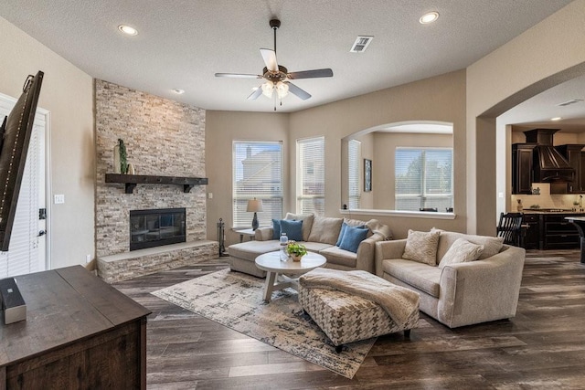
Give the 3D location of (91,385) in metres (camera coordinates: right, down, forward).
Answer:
(-0.73, 0.70, 1.01)

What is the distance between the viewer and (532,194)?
273 inches

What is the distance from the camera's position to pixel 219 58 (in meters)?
3.69

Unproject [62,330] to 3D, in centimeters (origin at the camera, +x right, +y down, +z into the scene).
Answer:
(-83, 49, 100)

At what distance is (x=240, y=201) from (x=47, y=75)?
146 inches

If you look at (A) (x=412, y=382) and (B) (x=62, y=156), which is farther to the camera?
(B) (x=62, y=156)

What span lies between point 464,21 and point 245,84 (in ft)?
10.1

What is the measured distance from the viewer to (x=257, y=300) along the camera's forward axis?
11.4ft

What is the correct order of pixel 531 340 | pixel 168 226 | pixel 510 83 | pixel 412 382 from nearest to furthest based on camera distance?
pixel 412 382
pixel 531 340
pixel 510 83
pixel 168 226

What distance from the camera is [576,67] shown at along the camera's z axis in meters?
2.65

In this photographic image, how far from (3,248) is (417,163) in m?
8.03

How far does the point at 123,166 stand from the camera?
4.58 metres

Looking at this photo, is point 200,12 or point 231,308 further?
point 231,308

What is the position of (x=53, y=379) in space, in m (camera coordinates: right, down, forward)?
(-0.79, 0.61, 0.92)

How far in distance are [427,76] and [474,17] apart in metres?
1.47

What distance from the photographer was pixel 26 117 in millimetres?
1033

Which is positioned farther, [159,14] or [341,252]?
[341,252]

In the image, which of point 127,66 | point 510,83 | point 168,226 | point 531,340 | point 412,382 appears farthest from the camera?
point 168,226

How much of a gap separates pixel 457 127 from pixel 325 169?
2.41 meters

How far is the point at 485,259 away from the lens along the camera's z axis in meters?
2.89

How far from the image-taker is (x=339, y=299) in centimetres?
252

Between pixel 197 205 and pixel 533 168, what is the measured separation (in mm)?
8123

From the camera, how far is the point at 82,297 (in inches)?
50.9
